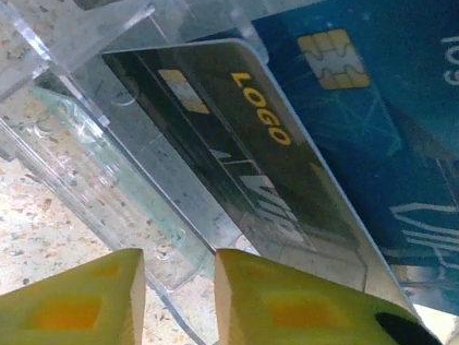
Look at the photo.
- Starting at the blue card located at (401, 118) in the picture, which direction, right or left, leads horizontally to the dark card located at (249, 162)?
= left
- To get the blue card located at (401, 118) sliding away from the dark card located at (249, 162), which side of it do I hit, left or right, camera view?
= left
